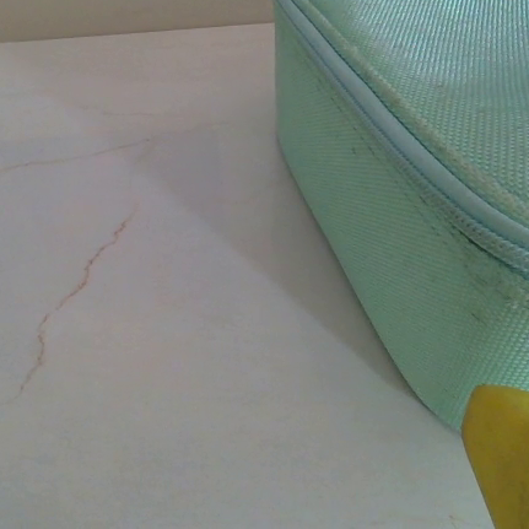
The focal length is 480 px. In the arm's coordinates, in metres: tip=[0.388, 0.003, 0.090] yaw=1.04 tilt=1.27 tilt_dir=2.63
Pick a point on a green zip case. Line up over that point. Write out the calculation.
Green zip case: pixel (432, 149)
Spot straight below the gripper: (239, 523)
Offset right in the picture ≈ 0.056 m
Offset up in the picture ≈ 0.059 m
Picture right, in the arm's axes = (cos(yaw), sin(yaw)) = (cos(1.04), sin(1.04)) = (0.506, 0.862)
Picture up, in the arm's axes = (-sin(yaw), cos(yaw)) = (-0.862, 0.506)
Move = offset right × picture right + offset up × picture up = 0.056 × (0.506, 0.862) + 0.059 × (-0.862, 0.506) = (-0.023, 0.078) m
New position = tip + move = (0.388, 0.003) + (-0.023, 0.078) = (0.365, 0.081) m
Length of the move = √((-0.023)² + 0.078²) = 0.081 m
Lined up before moving (within 0.02 m)? 0.081 ≥ 0.02, so no
